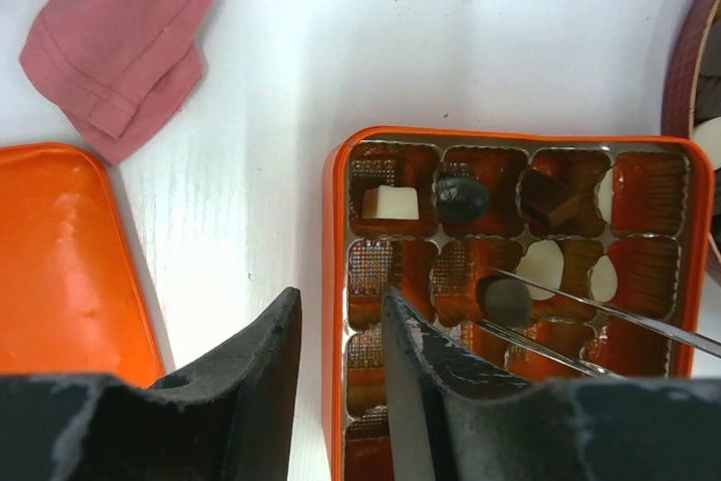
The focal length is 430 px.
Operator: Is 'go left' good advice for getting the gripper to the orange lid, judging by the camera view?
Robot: Yes
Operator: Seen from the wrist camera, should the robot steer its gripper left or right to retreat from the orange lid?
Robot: Right
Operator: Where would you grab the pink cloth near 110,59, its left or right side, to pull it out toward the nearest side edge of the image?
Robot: Left
